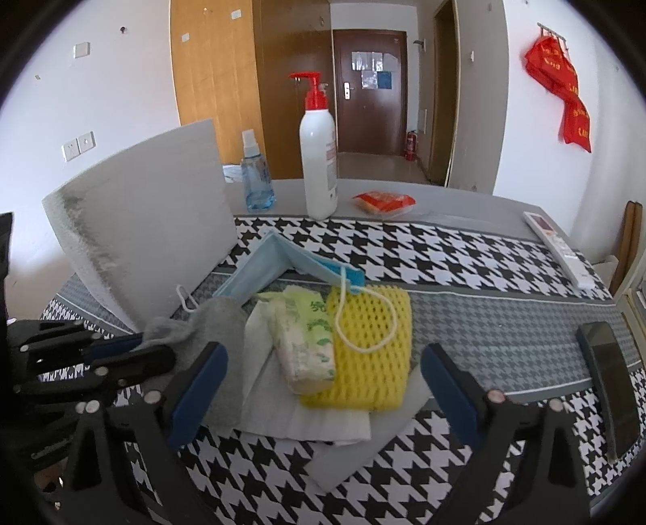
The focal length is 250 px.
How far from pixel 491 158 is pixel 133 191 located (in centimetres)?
147.7

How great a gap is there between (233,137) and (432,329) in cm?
148.7

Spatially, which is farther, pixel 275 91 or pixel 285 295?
pixel 275 91

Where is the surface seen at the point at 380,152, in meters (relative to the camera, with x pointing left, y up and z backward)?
(-0.864, 1.864, -3.378)

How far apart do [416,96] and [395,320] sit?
3.80m

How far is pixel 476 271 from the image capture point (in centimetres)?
23.8

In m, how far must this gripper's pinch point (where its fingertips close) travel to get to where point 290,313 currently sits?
0.04

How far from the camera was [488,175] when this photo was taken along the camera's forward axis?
106.8cm

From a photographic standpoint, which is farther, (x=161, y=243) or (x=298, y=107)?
(x=298, y=107)

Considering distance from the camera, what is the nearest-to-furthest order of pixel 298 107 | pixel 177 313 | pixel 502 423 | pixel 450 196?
pixel 502 423
pixel 177 313
pixel 450 196
pixel 298 107

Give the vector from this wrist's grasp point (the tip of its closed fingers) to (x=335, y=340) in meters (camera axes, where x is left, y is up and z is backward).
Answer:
(-0.007, -0.008, -0.037)

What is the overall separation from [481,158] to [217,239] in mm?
1509

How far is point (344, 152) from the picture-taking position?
11.436ft

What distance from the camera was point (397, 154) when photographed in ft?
10.99

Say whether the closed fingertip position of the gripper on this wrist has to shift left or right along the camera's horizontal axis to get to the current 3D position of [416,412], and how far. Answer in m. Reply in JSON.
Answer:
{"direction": "right", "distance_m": 0.059}

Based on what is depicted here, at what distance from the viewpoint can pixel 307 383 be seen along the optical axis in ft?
0.43

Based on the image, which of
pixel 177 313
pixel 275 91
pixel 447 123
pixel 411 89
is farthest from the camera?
pixel 411 89

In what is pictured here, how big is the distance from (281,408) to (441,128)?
279.3cm

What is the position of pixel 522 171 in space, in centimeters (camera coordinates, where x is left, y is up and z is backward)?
(-104.4, 54.0, -89.5)

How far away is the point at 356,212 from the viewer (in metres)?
0.34

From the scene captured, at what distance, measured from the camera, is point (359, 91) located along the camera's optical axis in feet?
9.20

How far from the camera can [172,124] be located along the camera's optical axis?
3.662 ft

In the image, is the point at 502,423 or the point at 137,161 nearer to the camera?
the point at 502,423

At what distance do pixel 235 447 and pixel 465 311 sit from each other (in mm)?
216

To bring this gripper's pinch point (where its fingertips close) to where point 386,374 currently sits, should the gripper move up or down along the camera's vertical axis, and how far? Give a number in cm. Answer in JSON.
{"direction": "down", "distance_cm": 2.4}

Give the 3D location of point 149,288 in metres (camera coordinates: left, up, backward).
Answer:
(0.154, -0.012, -0.180)

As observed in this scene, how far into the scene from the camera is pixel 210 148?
0.694 feet
